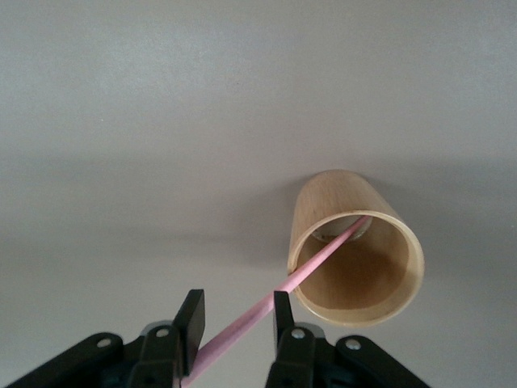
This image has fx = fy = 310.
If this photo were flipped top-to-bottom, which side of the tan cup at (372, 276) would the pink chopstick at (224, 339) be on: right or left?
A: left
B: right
A
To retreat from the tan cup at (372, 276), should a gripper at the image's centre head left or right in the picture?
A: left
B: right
A
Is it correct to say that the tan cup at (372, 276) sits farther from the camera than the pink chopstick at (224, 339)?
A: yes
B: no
A
